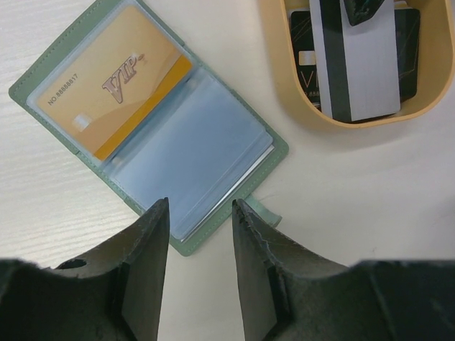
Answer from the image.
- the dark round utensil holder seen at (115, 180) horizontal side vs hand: not in this picture
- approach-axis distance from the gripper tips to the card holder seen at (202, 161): 2.0 inches
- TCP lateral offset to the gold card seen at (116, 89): left by 2.1 inches
